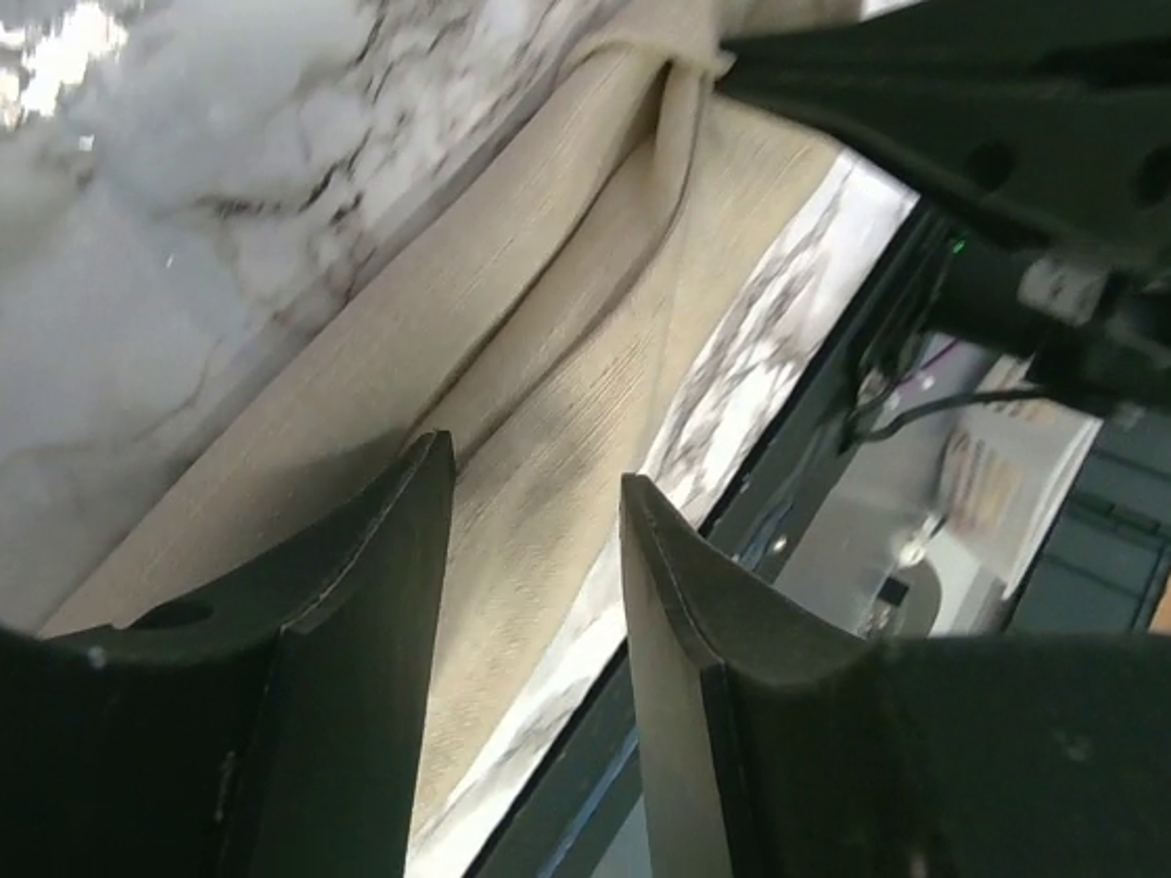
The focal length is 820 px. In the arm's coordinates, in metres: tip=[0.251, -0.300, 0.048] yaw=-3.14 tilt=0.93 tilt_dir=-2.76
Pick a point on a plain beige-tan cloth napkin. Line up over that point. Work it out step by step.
Plain beige-tan cloth napkin: at (538, 325)
Going straight down, the gripper lands at: (486, 463)
Offset right in the image ≈ 0.020 m
Offset up in the image ≈ 0.021 m
Image right, in the arm's axes = (cos(yaw), sin(yaw)) = (cos(-3.14), sin(-3.14)) = (-1.000, -0.002)
Image up, in the arm's axes = (-sin(yaw), cos(yaw)) = (0.002, -1.000)
Move = offset right · image right + offset up · image up = 0.020 · (-1.000, -0.002) + 0.021 · (0.002, -1.000) = (-0.020, -0.021) m
Target = tip + move = (0.251, -0.300) + (-0.020, -0.021) = (0.231, -0.321) m
Distance to move = √((-0.020)² + (-0.021)²) = 0.029 m
Lined up before the move (within 0.02 m)? 0.029 ≥ 0.02, so no
